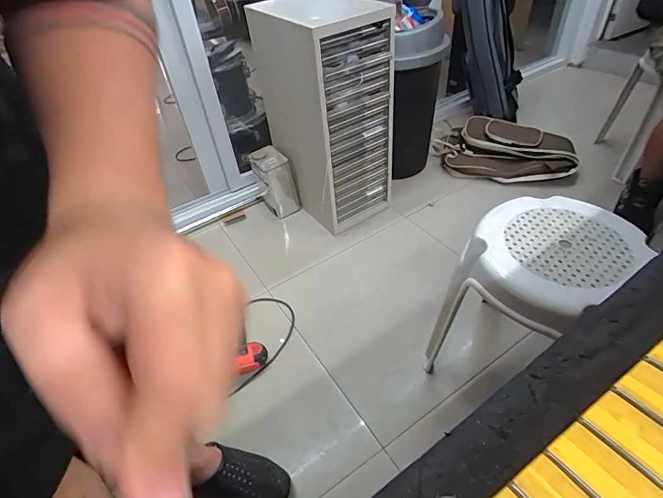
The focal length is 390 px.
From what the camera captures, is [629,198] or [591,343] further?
[629,198]

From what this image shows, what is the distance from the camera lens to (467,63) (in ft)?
5.640

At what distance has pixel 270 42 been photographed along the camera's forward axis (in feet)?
4.031

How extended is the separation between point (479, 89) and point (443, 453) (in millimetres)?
1964

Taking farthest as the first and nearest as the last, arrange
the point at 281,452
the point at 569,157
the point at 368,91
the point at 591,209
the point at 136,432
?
the point at 569,157 → the point at 368,91 → the point at 281,452 → the point at 591,209 → the point at 136,432

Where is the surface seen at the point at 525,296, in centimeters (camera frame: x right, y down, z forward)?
(32.8, 8.0, 65.8)

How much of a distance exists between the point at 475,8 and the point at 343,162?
938mm

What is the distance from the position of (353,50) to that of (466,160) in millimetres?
806

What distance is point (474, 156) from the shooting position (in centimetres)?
168.2

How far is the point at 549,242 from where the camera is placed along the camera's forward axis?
73.4 centimetres

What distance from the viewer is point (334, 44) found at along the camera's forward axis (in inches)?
43.81

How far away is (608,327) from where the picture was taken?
0.768 ft

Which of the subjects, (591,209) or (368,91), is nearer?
(591,209)

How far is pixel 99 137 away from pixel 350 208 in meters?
1.219

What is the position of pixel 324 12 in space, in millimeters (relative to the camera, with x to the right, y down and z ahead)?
(-23, -827, 1362)

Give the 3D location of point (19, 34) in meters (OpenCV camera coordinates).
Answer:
(-0.213, -0.146, 0.265)

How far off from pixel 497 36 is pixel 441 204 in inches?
30.95

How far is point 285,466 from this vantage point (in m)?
0.900

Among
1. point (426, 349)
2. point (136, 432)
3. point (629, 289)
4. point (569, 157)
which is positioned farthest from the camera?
point (569, 157)

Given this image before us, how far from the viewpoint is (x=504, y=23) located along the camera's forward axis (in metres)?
1.676

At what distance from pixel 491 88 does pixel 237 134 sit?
1.172 metres

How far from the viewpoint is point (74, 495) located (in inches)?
20.90

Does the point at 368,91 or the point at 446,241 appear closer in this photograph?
the point at 368,91
